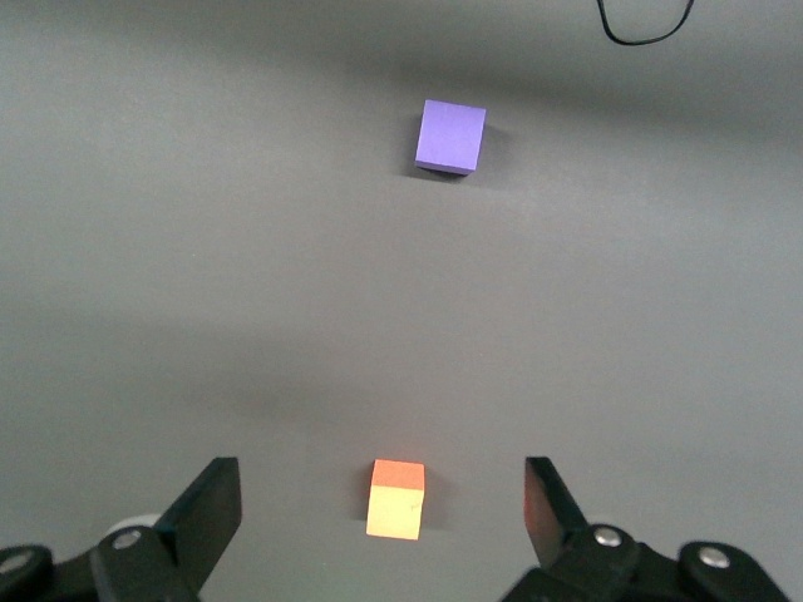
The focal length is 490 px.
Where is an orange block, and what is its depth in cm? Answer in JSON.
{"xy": [397, 482], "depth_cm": 55.5}
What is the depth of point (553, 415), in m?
0.586
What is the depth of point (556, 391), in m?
0.581
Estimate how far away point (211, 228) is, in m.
0.558
